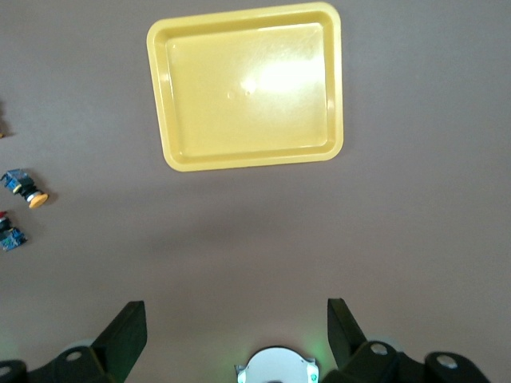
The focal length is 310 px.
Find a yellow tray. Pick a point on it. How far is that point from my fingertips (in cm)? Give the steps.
Where the fingertips would meet: pixel (237, 305), depth ≈ 16.4 cm
Yellow tray: pixel (247, 81), depth ≈ 56.2 cm
Forward = object depth − fingertip depth = 56.2 − 16.4 = 39.8 cm
Right of the fingertips ≈ -0.6 cm
Down from the fingertips ≈ -26.2 cm
Straight-line distance = √(forward² + right² + down²) = √(39.8² + (-0.6)² + (-26.2)²) = 47.7 cm
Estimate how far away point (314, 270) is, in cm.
64.5
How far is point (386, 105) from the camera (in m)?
0.56
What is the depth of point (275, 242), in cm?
63.5
